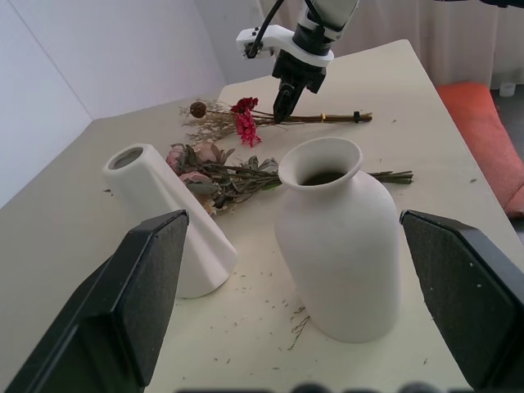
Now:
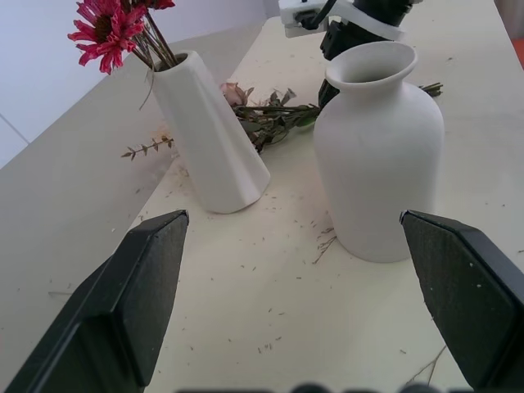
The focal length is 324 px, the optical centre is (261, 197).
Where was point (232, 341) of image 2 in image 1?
out of view
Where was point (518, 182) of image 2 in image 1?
hidden
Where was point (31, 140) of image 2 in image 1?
out of view
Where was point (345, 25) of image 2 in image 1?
moved
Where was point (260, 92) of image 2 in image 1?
hidden
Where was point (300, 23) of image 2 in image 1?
moved
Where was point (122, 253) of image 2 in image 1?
on the gripper
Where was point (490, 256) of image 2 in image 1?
on the gripper
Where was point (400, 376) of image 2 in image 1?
out of view
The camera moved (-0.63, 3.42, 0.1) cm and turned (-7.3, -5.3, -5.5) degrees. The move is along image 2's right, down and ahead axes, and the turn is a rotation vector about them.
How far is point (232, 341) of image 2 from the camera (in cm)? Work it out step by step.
Same point in image 1: out of view, so can't triangulate
Depth by eye ≈ 23.1 cm
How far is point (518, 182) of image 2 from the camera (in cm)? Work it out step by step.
Same point in image 1: hidden, so can't triangulate
Depth by eye ≈ 24.8 cm
